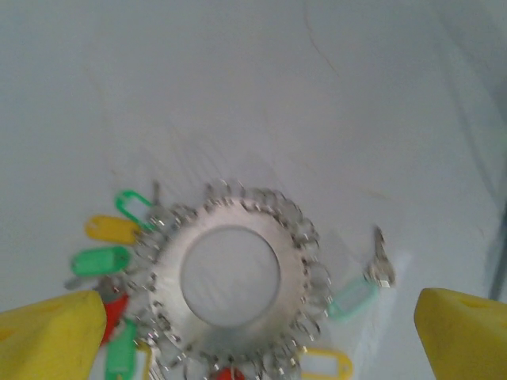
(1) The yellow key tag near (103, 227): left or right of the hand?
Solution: left
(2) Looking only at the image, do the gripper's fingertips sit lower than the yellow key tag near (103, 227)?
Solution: yes
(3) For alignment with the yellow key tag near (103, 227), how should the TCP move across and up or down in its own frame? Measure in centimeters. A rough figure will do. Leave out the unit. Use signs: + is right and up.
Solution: (-14, -8)
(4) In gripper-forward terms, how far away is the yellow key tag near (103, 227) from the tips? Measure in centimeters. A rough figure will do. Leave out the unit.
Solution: 16
